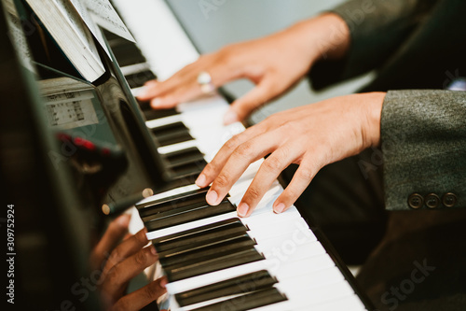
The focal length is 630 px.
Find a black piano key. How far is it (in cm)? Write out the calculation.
Location: (227, 288)
Opposite edges: (176, 300), (273, 277)
Size in the image = √((273 − 176)² + (300 − 277)²) = 100 px
Actual size ≈ 8.5 cm
Distance = focal length × actual size / size in the image = 630 × 8.5 / 100 = 53.5 cm
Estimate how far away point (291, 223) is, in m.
0.587
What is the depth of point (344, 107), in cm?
67.1
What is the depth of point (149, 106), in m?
0.747
